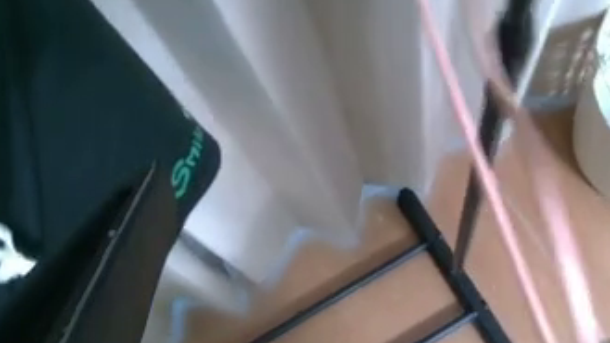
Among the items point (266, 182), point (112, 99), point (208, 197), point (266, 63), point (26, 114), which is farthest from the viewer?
point (266, 182)

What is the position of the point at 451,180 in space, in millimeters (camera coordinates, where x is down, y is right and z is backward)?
(18, 306, -1254)

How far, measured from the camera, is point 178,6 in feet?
1.693

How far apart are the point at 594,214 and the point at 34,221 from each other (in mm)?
1067

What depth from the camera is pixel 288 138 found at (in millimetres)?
750

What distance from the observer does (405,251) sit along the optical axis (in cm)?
119.9

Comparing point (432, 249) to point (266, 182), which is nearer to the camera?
point (266, 182)

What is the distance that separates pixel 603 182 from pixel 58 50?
1.015 metres

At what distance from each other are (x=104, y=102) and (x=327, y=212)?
62.6 centimetres

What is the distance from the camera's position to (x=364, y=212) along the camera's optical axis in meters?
1.255

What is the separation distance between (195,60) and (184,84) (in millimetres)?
59

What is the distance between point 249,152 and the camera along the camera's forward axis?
2.760 ft

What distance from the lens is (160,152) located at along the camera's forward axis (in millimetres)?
539

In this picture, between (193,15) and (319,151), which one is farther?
(319,151)

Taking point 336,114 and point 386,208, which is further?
point 386,208

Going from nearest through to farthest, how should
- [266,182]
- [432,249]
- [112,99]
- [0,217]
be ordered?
1. [0,217]
2. [112,99]
3. [266,182]
4. [432,249]

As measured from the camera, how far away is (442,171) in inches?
49.85

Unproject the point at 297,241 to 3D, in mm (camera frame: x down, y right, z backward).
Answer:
(143, -13, -1246)

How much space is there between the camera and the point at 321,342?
117.2 centimetres

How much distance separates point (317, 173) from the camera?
2.853 feet

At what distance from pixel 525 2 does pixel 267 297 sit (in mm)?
943

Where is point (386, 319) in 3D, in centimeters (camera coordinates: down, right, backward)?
(28.7, 15.9, -116.4)

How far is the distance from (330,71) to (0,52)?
19.80 inches
